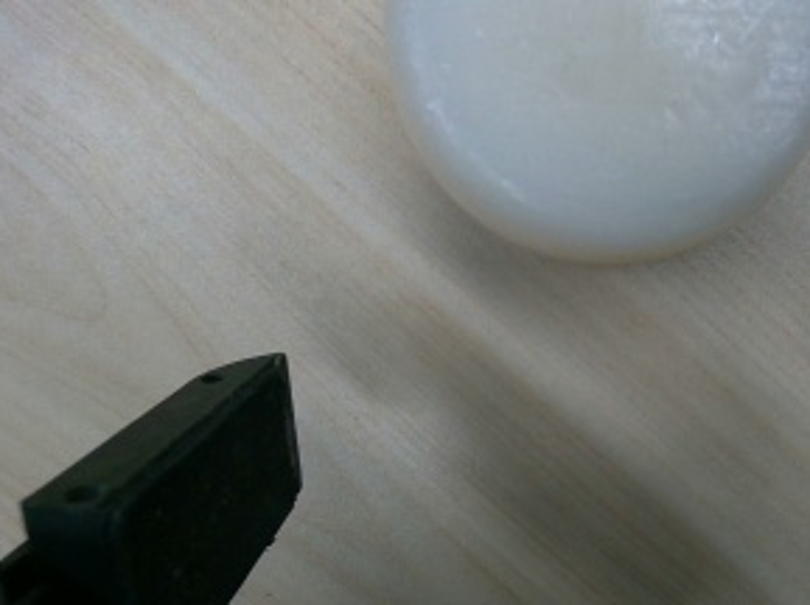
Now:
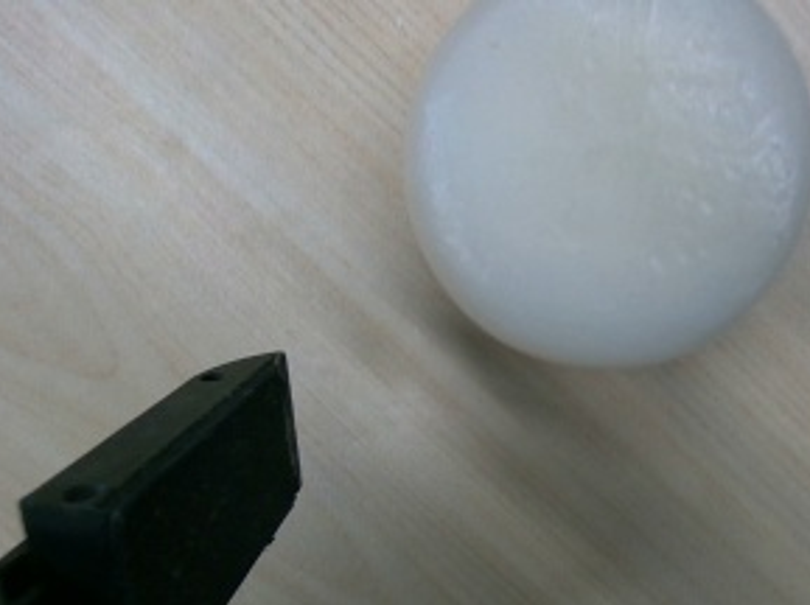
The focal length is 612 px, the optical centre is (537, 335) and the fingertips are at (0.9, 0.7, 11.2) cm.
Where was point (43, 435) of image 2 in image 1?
[34, 384]
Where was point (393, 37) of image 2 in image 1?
out of view
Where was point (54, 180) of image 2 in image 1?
[36, 112]
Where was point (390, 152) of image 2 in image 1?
[381, 60]
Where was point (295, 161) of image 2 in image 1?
[282, 75]
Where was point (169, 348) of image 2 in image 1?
[159, 285]
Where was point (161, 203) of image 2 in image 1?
[145, 129]
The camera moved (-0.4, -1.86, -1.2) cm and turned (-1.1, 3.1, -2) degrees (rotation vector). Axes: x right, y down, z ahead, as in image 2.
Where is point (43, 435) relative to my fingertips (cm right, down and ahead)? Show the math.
In image 1: (34, 384)
Lens distortion: small
Without the rotation = (34, 384) rotated by (1.1, -3.1, 2) degrees = (-25, 355)
Disparity in y = 355 - 435 = -80 px
Pixels from centre = 355 - 335 = 20 px
Depth = (focal length * move down - pixels from centre * move ahead) / disparity = (612 * (-1.86) - 20 * (-1.2)) / (-80) = (-1138.32 - (-24)) / (-80) = -1114.32 / (-80) = 13.9 cm
Right of the camera = (x - centre x) * depth / focal length = (43 - 537) * 13.9 / 612 = -11.2 cm
Down from the camera = (y - centre y) * depth / focal length = (435 - 335) * 13.9 / 612 = 2.3 cm
Offset = (right, down, depth) - fingertips = (-11.2, 2.3, 13.9) - (0.9, 0.7, 11.2) = (-12.1, 1.6, 2.7) cm
Would the fingertips close on that exact spot? no
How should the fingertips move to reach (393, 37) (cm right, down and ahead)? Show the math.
In image 1: out of view, so can't triangulate
Estimated depth ≈ 12.3 cm
Right of the camera = (x - centre x) * depth / focal length = (393 - 537) * 12.3 / 612 = -2.9 cm
Down from the camera = (y - centre y) * depth / focal length = (37 - 335) * 12.3 / 612 = -6.0 cm
Offset = (right, down, depth) - fingertips = (-2.9, -6.0, 12.3) - (0.9, 0.7, 11.2) = (-3.8, -6.7, 1.1) cm
Would the fingertips close on that exact spot? no
